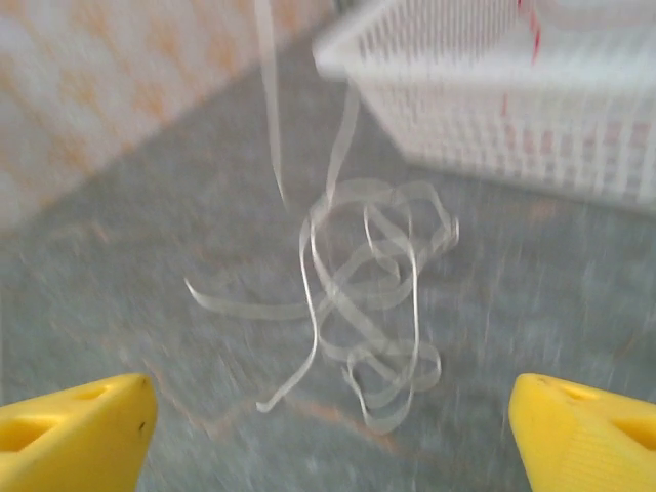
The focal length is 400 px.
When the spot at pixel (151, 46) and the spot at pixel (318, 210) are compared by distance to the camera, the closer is the spot at pixel (318, 210).
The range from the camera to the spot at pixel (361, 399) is 21 cm.
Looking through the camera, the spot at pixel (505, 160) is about 25 cm away.
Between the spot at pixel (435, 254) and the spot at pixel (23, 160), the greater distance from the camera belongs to the spot at pixel (23, 160).
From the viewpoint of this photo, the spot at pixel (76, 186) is 57 cm away.
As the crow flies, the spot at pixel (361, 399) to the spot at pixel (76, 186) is 54 cm.
